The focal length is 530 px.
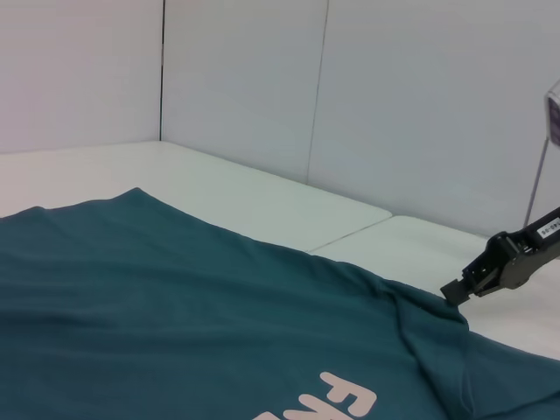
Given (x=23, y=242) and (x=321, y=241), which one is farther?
(x=321, y=241)

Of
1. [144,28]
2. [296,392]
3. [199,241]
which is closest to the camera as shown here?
[296,392]

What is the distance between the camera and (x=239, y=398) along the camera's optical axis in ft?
1.25

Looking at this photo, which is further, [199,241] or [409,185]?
[409,185]

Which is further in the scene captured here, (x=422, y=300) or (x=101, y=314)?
(x=422, y=300)

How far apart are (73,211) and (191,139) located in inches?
18.62

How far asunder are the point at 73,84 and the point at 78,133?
0.301 feet

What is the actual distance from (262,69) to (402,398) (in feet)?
2.37

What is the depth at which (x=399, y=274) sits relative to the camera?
25.14 inches

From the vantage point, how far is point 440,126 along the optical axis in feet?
2.71

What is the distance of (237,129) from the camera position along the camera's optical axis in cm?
105.5

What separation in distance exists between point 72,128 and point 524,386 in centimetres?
86.3

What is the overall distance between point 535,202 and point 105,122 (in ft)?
2.55

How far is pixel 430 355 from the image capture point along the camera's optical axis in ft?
1.51

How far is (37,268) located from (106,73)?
0.59 metres

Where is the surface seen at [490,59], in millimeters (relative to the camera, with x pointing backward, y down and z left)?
(-768, -220, -307)

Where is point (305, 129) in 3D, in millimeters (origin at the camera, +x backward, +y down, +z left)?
(-966, -153, -56)

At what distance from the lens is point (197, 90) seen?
42.92 inches

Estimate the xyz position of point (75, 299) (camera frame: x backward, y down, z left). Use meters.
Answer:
(-0.484, 0.078, 0.179)

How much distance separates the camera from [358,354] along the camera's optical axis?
452mm

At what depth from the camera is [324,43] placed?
2.979 feet

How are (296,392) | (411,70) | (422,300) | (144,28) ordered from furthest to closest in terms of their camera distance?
(144,28)
(411,70)
(422,300)
(296,392)

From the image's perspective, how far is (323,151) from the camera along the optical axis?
3.133 ft
